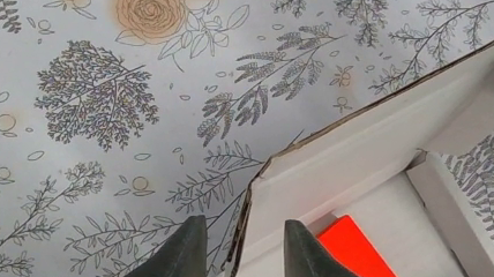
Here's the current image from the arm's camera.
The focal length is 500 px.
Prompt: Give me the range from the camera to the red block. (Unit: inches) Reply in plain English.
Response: Around 9.8 in.

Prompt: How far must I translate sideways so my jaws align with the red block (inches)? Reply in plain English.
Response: Maybe 1.8 in right.

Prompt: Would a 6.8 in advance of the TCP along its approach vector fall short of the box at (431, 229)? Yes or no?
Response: no

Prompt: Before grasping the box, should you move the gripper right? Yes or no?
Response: yes

